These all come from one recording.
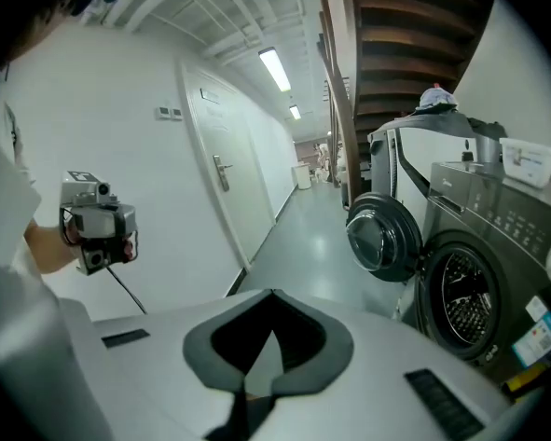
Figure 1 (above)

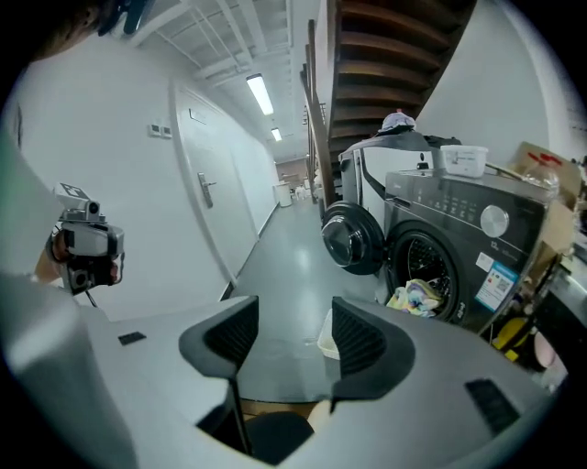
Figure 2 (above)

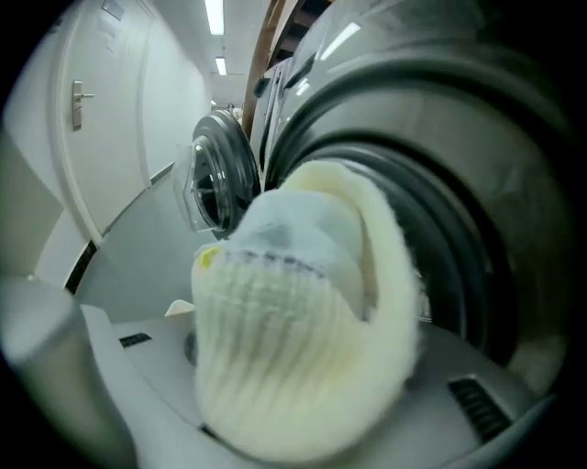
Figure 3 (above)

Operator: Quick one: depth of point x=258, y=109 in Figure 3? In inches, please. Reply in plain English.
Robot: Estimated at 24.1 in.
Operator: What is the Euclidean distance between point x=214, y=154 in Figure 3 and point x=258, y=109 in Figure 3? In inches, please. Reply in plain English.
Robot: Roughly 23.6 in.
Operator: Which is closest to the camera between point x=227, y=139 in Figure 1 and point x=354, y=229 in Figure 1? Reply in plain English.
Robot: Point x=354, y=229 in Figure 1 is closer to the camera.
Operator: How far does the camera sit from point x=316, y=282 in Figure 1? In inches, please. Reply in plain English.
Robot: I'd say 41.0 in.
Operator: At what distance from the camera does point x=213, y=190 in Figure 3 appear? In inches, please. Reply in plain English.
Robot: Approximately 12.0 in.
